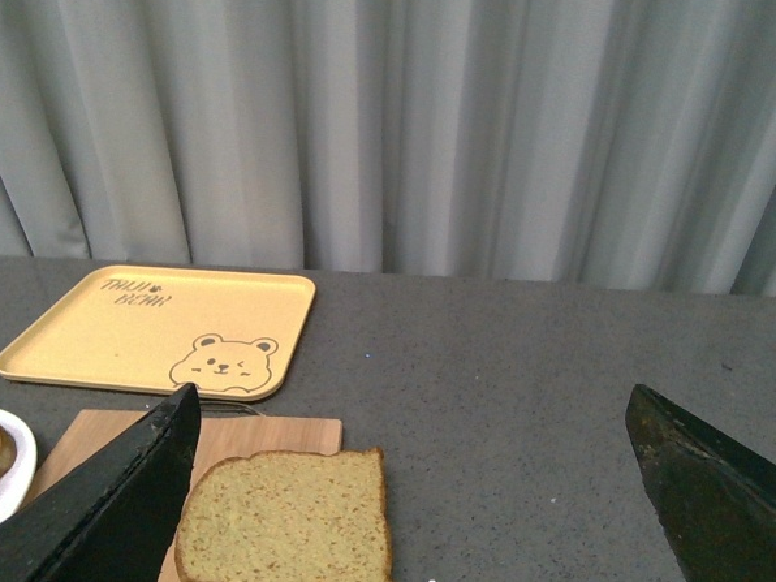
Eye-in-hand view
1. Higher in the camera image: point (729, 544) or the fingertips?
the fingertips
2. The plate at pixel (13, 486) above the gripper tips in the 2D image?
no
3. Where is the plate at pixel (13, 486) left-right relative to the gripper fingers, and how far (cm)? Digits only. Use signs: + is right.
-27.2
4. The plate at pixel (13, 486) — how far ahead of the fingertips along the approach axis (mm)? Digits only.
183
